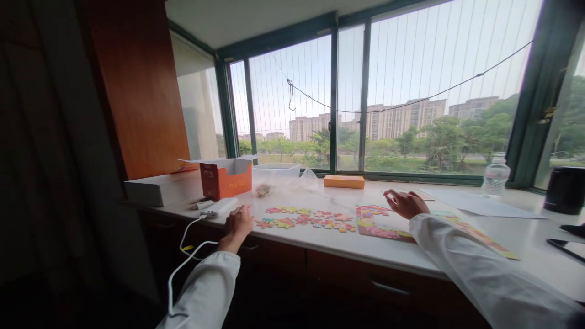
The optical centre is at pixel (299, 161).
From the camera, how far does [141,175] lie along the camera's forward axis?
77.8cm

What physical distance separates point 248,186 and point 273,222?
41.4 centimetres

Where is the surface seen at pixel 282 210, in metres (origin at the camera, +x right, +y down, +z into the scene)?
(-0.066, 0.248, 0.556)

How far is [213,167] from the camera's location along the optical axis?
640 millimetres

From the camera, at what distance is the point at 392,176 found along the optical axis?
0.952 meters

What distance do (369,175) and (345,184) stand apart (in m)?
0.294

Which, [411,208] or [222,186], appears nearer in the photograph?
[411,208]

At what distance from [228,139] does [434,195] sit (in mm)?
1500

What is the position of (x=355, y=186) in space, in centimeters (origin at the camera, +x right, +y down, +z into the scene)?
(32.3, 19.1, 84.3)

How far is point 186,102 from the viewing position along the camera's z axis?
4.990ft

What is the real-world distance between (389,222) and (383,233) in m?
0.081

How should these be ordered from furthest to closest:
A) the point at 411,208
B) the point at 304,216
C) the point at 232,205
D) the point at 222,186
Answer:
1. the point at 222,186
2. the point at 232,205
3. the point at 304,216
4. the point at 411,208

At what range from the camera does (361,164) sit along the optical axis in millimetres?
1059

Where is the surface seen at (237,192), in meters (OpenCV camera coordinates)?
(-0.324, 0.213, 0.754)

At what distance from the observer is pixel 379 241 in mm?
363

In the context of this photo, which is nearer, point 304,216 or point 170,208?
point 304,216

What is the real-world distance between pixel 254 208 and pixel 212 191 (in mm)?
272

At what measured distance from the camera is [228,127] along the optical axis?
1.289 m

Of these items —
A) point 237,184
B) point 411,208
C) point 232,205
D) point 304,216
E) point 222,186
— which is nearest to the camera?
point 411,208

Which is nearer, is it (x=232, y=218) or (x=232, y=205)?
(x=232, y=218)

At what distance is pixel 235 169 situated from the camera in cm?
86.4

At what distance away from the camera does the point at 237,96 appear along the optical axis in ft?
10.964

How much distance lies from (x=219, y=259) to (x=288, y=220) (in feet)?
0.711
